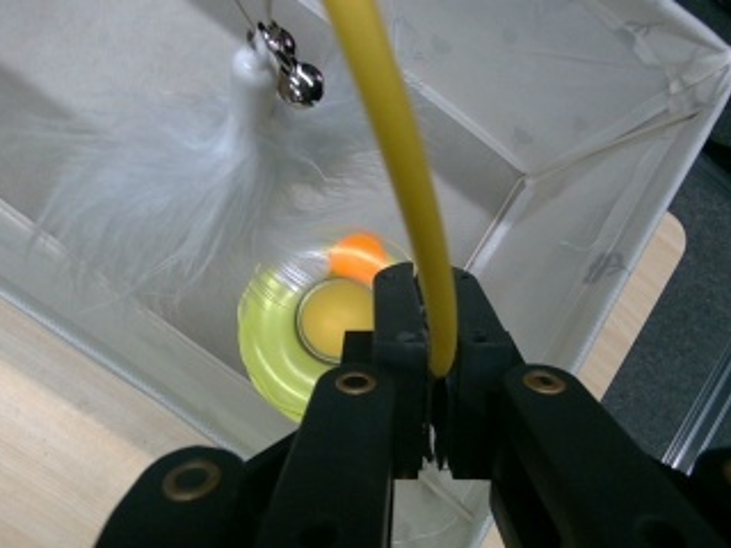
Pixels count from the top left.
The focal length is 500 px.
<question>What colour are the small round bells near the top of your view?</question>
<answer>Shiny silver</answer>
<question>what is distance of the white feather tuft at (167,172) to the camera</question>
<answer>Around 367mm.</answer>
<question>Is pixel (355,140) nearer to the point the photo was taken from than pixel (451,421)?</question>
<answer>No.</answer>
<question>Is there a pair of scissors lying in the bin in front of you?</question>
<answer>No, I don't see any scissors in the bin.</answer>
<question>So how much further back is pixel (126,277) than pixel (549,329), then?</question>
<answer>Around 121mm.</answer>
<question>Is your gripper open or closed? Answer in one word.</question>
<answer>Closed</answer>
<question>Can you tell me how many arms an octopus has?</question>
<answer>An octopus has eight arms.</answer>
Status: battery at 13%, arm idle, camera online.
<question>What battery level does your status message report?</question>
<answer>My status message reports a battery level of 13%.</answer>
